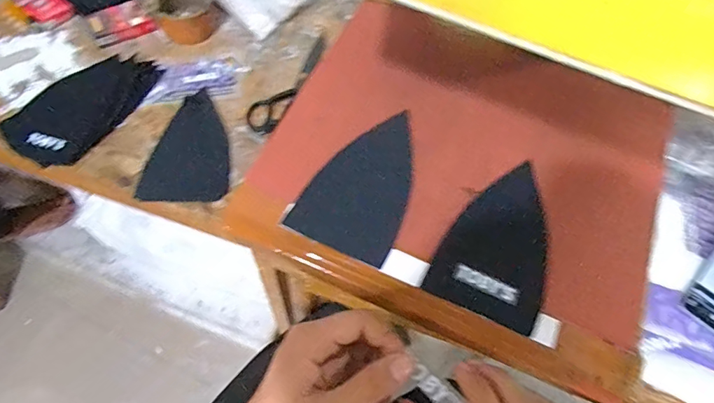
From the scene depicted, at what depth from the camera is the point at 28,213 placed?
4.366 feet

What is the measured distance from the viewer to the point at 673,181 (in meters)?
0.64

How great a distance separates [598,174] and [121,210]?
1.14 meters

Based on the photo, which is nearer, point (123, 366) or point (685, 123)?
point (685, 123)

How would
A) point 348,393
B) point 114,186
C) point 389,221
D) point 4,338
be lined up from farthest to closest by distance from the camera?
1. point 4,338
2. point 114,186
3. point 389,221
4. point 348,393

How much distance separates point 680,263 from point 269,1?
0.69m

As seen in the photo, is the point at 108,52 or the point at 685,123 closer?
the point at 685,123

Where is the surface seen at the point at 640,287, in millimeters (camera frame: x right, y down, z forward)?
(257, 78, 425)

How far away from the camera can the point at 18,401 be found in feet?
3.85

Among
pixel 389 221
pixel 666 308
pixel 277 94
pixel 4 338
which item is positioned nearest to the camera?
pixel 389 221

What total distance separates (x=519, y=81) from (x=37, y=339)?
1.35 metres

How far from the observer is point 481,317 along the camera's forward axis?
394 mm

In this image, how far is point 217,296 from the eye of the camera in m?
1.22

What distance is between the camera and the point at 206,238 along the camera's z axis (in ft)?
3.86

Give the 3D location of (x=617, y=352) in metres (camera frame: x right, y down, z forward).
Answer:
(0.213, 0.124, 0.384)

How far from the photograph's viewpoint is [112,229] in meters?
1.25

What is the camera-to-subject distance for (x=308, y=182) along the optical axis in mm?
454

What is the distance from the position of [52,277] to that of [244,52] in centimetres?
96.8

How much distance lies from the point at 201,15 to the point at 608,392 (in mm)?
734

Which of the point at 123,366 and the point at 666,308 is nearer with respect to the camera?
the point at 666,308

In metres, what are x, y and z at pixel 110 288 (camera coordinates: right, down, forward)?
(-0.675, 0.237, 1.256)

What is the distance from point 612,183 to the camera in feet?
1.49

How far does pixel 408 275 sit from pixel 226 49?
0.51 metres
